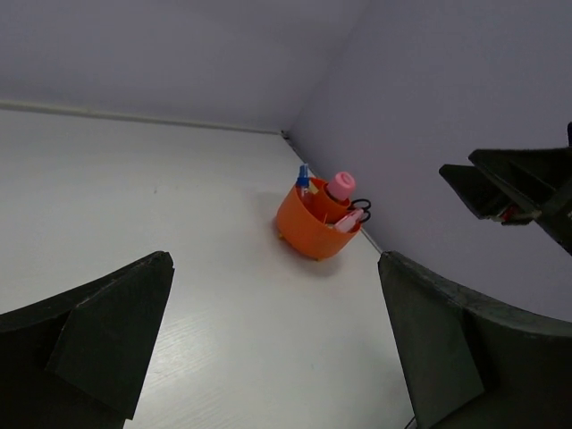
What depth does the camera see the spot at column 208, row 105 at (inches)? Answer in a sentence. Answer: Looking through the camera, the spot at column 208, row 105 is about 32.0 inches away.
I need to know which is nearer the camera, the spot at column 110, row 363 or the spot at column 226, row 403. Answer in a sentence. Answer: Comparing the spot at column 110, row 363 and the spot at column 226, row 403, the smaller distance from the camera belongs to the spot at column 110, row 363.
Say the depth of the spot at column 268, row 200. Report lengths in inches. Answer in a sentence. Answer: From the look of it, the spot at column 268, row 200 is 28.6 inches from the camera.
